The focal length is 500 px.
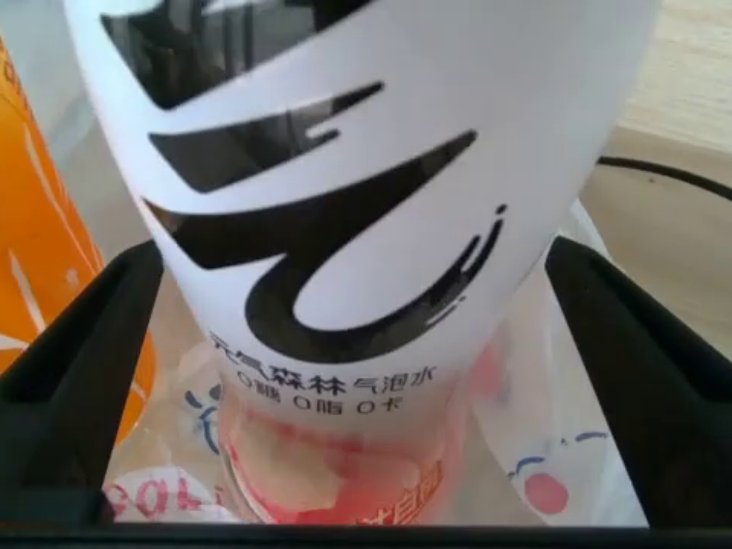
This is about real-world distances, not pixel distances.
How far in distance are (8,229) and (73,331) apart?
0.119 feet

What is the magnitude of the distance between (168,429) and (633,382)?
0.137m

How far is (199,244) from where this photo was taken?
6.3cm

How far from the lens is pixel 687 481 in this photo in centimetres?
7.9

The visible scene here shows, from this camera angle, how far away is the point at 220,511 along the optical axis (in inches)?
5.79

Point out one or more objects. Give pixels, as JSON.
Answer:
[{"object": "white bottle", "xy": [339, 275]}]

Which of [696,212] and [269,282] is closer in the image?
[269,282]

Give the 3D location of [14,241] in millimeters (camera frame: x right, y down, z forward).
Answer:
(-77, -7, 102)

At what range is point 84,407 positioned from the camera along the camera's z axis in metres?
0.075

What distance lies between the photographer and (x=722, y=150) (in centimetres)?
29.5

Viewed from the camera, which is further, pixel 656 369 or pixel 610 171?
pixel 610 171

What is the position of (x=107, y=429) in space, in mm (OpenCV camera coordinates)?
(-46, 27, 84)

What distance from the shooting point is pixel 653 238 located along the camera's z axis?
0.821 ft

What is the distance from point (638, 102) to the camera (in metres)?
0.299

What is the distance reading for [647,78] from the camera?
0.288 metres

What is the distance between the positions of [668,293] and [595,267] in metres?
0.141

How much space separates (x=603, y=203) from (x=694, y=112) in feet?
0.266

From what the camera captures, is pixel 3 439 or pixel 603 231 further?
pixel 603 231
